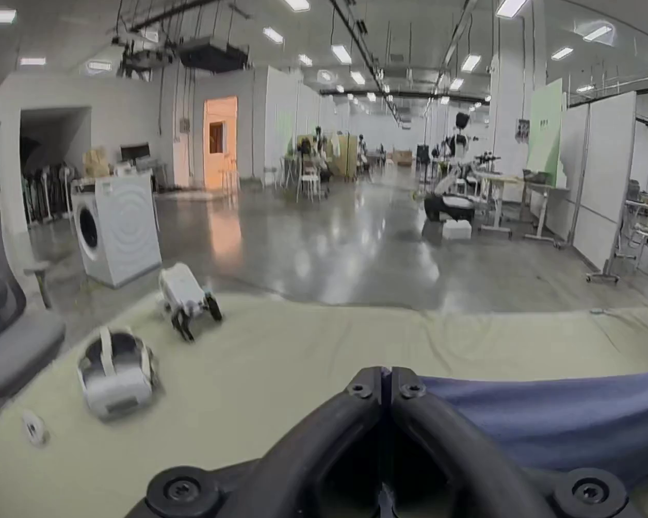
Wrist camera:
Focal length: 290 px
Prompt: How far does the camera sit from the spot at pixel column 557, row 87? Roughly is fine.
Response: 2.4 meters.

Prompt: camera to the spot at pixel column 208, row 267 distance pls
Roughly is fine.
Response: 2.5 meters.

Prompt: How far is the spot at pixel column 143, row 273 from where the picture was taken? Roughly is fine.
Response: 2.3 meters.

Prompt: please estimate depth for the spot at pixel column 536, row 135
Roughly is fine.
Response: 3.1 meters.

